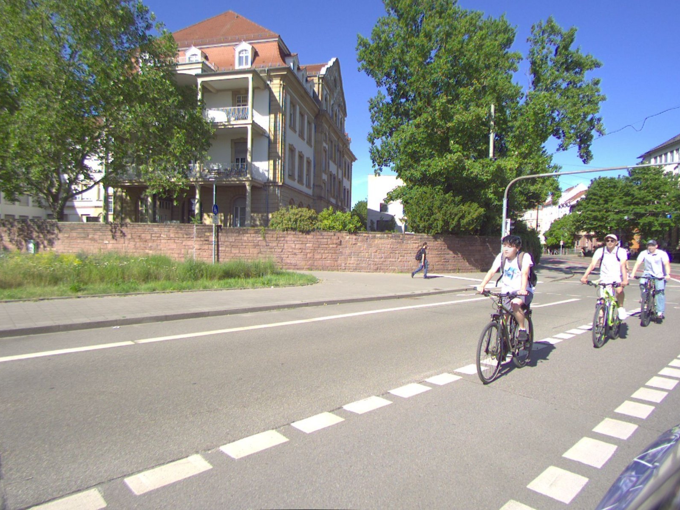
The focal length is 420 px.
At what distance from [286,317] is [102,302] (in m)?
4.41

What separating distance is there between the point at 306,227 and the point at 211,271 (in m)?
9.26

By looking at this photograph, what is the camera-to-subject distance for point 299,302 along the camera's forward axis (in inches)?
448

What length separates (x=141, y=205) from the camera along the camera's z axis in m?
34.8

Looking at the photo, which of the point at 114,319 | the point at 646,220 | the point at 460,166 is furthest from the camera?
the point at 646,220

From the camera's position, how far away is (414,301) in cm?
1306

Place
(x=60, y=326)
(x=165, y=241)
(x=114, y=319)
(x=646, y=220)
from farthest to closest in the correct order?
(x=646, y=220)
(x=165, y=241)
(x=114, y=319)
(x=60, y=326)

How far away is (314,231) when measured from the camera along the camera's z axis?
2338cm

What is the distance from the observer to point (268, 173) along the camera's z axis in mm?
35114

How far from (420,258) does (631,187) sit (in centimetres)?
6585

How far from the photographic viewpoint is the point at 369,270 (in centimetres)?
2431

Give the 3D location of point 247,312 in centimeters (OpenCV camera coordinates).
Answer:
(-222, 133, 1008)

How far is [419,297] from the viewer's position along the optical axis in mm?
14469

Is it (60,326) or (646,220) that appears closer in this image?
(60,326)

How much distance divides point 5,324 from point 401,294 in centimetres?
1092

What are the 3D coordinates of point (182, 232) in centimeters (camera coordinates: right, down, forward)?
(-874, -122, 2286)

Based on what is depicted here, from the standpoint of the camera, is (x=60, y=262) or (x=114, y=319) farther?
(x=60, y=262)

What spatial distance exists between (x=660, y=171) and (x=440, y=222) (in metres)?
65.0

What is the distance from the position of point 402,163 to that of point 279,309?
1930cm

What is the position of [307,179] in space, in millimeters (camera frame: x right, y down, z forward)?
(-3437, -7701, 44759)

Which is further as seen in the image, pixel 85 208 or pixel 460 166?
pixel 85 208

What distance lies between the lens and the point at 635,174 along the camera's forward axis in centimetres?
7154

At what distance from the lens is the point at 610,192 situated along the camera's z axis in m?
83.8
